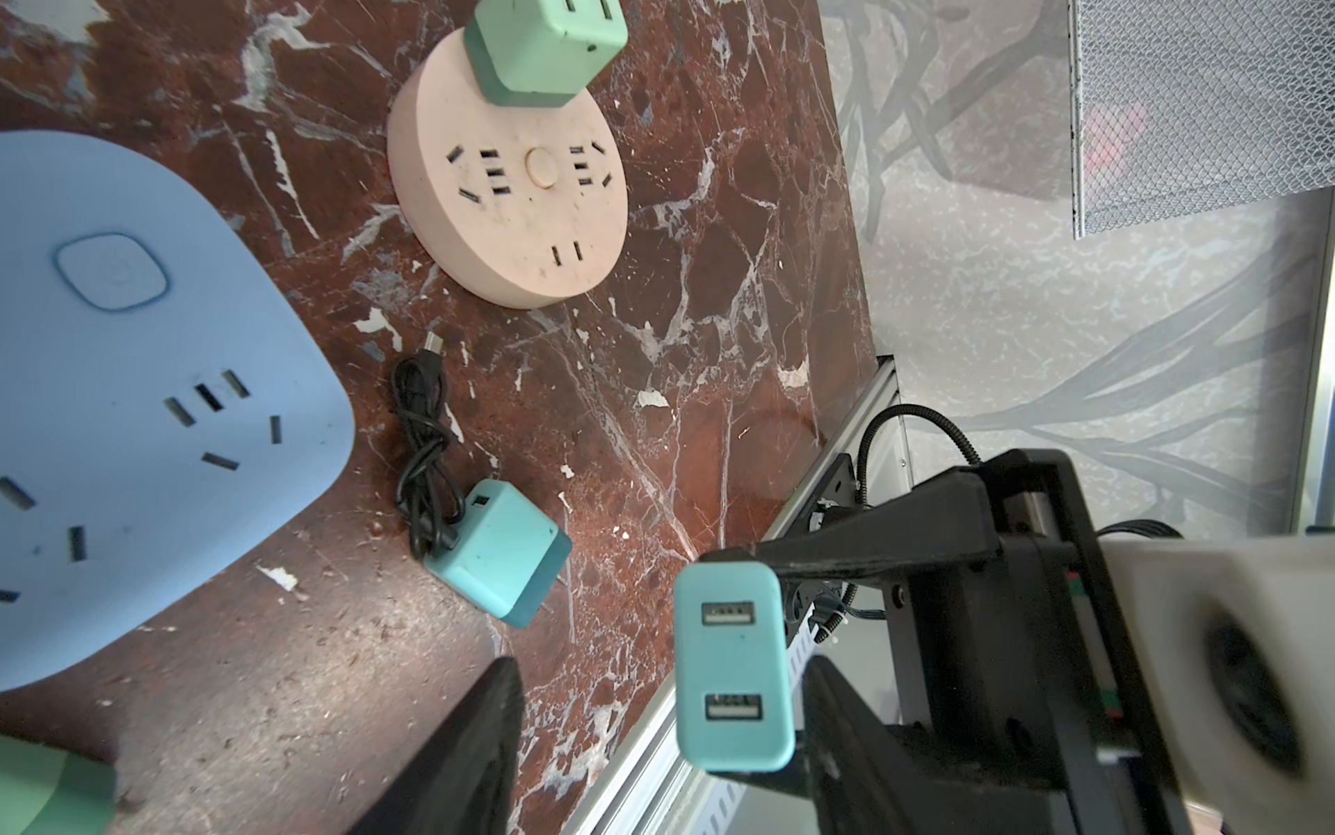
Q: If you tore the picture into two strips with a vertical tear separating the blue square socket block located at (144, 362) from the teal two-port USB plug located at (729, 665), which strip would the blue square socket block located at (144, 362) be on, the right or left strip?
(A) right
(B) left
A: B
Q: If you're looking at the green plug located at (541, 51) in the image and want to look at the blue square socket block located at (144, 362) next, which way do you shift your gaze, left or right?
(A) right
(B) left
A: B
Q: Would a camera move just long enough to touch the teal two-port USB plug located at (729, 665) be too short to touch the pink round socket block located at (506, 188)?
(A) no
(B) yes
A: B
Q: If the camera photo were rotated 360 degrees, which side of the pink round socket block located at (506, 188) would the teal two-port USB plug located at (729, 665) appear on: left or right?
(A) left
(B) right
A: B
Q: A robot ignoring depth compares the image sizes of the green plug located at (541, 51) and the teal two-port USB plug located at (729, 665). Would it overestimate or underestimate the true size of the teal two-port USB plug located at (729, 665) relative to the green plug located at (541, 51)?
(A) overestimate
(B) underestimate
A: A
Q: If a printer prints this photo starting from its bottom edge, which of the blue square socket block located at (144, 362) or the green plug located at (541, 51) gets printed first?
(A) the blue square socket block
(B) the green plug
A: A
